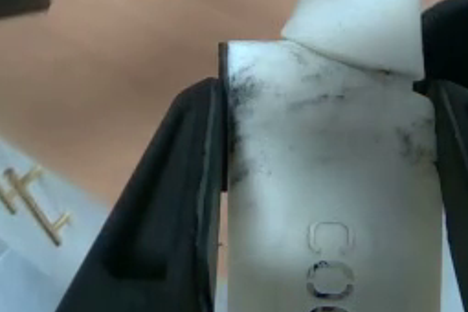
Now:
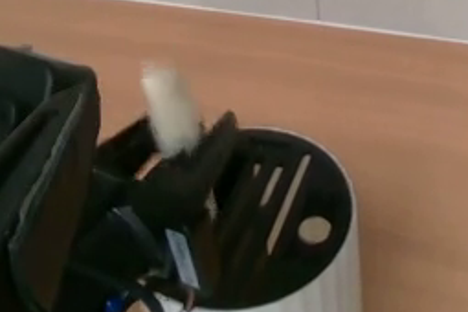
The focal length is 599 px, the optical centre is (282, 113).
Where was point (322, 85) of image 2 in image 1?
out of view
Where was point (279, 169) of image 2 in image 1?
out of view
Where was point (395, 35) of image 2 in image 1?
out of view
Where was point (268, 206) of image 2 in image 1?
out of view
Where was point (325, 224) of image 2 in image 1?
out of view
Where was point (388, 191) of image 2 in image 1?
out of view
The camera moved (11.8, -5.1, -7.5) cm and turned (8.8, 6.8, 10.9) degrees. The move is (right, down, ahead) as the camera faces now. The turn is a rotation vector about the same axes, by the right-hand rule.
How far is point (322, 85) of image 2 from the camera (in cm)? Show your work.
In image 1: out of view, so can't triangulate
Depth ≈ 78.2 cm
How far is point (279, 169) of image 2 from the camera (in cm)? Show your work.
In image 1: out of view, so can't triangulate
Depth ≈ 39.9 cm
